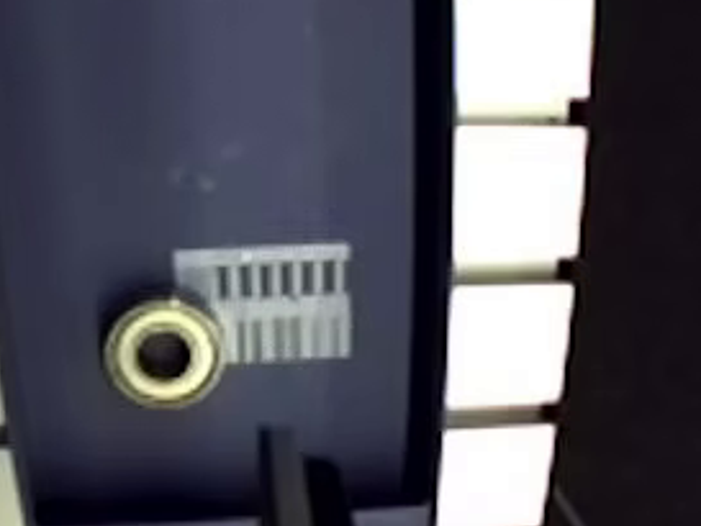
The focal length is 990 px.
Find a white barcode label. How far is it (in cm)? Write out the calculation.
Location: (270, 286)
Edges: (208, 307), (346, 301)
Size in the image = sqrt((346 - 208)^2 + (307 - 301)^2) = 138 px
Physical size ≈ 4.0 cm
Depth = focal length * physical size / size in the image = 990 * 4.0 / 138 = 28.7 cm
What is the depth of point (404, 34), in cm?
25.5
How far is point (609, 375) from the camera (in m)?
1.36
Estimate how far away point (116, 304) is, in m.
0.29
